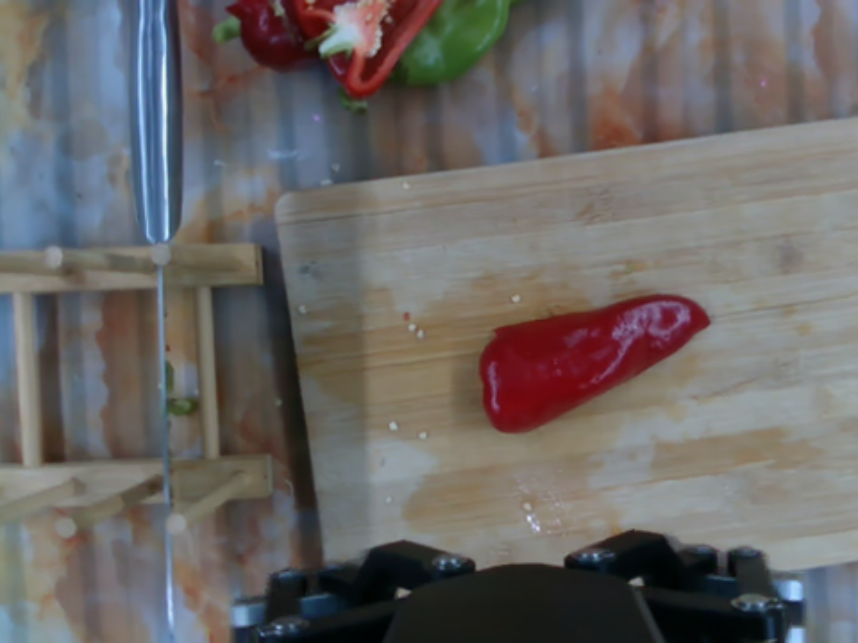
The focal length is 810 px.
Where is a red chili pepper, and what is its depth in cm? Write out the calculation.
Pixel: (558, 359)
Edge pixels: (483, 396), (674, 297)
Span in pixels = √((674 - 483)² + (396 - 297)²) = 215 px
Real span ≈ 11.3 cm
Depth = focal length · real span / span in pixels = 810 · 11.3 / 215 = 42.6 cm
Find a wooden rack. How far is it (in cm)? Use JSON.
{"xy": [29, 475], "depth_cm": 42.8}
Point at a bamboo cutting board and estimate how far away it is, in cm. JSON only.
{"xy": [764, 445], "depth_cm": 43.6}
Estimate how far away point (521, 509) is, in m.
0.434
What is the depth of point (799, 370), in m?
0.435
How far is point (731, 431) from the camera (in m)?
0.435
